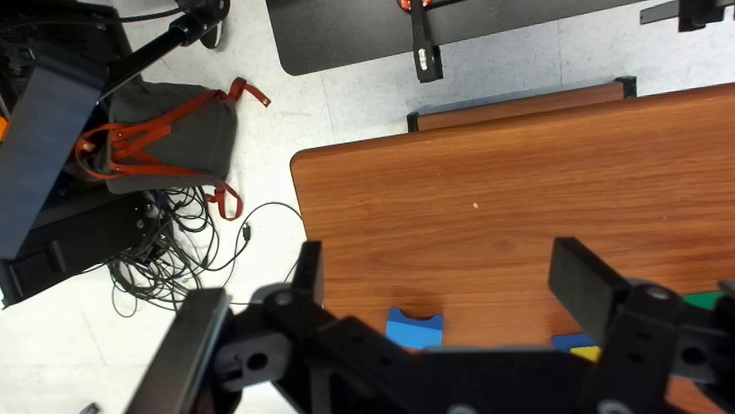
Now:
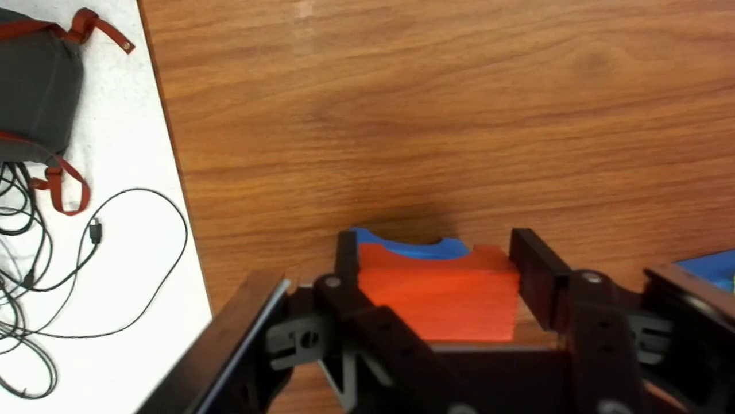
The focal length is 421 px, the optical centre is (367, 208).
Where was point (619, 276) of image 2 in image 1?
[527, 339]
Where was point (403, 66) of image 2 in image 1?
[413, 242]
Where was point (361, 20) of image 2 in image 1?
[393, 223]
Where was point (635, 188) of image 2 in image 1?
[532, 299]
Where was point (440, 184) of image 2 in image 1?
[432, 291]
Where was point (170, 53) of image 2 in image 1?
[314, 234]
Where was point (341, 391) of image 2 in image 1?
on the gripper
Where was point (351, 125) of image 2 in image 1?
[390, 265]
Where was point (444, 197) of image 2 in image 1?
[434, 297]
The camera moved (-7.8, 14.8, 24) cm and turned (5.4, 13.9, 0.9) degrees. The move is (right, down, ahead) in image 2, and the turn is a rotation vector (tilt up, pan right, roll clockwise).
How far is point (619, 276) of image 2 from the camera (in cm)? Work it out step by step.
Same point in image 1: (527, 339)
Lens distortion: small
Corrected for the turn = (527, 339) rotated by (-5.4, -13.9, -0.9) degrees = (423, 373)
Disparity in x = 423 - 619 = -196 px
Pixels from centre = 423 - 367 = 56 px
Depth = (focal length * move right - pixels from centre * move ahead) / disparity = (421 * (-7.8) - 56 * 24) / (-196) = (-3283.8 - 1344) / (-196) = -4627.8 / (-196) = 23.6 cm
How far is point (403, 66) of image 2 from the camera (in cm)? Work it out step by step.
Same point in image 1: (413, 242)
Lens distortion: small
Corrected for the turn = (413, 242) rotated by (-5.4, -13.9, -0.9) degrees = (311, 283)
Disparity in y = 283 - 66 = 217 px
Pixels from centre = 283 - 208 = 75 px
Depth = (focal length * move down - pixels from centre * move ahead) / disparity = (421 * 14.8 - 75 * 24) / 217 = (6230.8 - 1800) / 217 = 4430.8 / 217 = 20.4 cm
